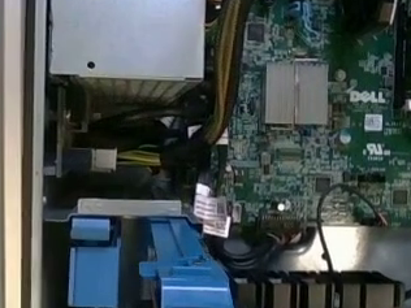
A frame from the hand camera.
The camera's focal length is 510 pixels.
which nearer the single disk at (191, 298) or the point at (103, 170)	The single disk at (191, 298)
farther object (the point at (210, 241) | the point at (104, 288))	The point at (210, 241)
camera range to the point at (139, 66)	20.7 cm
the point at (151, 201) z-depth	21.9 cm
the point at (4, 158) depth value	36.2 cm
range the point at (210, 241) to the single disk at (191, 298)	24.2 cm
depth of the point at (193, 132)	30.5 cm
